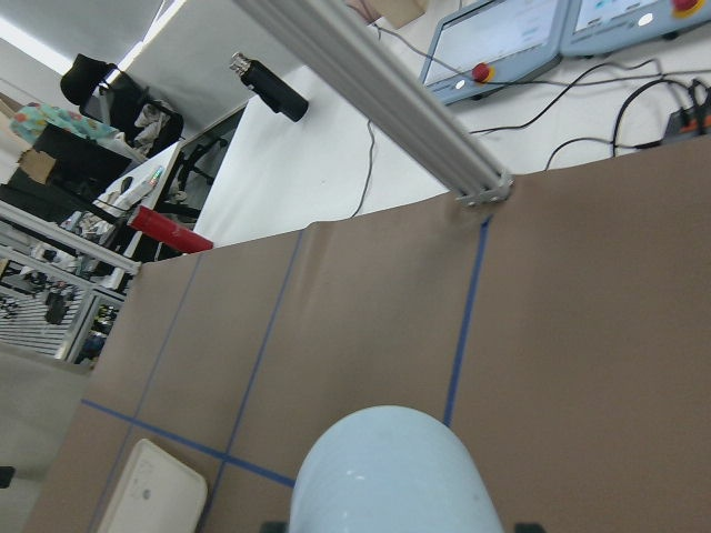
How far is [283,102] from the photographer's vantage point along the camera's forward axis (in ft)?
4.493

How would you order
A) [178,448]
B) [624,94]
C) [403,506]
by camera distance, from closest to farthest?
[403,506]
[624,94]
[178,448]

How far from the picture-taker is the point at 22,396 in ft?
5.797

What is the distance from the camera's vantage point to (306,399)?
2.357 ft

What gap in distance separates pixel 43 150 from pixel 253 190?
1.147m

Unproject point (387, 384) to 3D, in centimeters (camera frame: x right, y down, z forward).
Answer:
(3.7, 14.5, 62.2)

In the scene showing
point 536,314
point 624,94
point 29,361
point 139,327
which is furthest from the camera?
point 29,361

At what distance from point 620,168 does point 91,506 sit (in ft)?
3.753

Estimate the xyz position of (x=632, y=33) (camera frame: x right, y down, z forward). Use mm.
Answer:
(365, -306, 678)

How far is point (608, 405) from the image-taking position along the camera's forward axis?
17.07 inches

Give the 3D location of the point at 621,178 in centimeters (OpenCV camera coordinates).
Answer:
(26.6, -8.7, 51.5)

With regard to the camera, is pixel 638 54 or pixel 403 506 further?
pixel 638 54

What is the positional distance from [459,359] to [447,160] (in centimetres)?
21.9

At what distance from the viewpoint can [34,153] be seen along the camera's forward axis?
2006 millimetres

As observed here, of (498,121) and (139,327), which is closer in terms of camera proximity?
(498,121)

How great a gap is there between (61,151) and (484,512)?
90.32 inches

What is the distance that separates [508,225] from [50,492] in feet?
4.235

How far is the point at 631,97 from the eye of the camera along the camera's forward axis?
2.177 ft

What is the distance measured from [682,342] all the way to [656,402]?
5.3 cm

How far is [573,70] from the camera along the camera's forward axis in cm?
76.2

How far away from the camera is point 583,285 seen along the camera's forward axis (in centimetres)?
49.6

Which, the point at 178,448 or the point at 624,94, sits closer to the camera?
the point at 624,94

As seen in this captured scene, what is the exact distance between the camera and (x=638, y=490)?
1.286ft
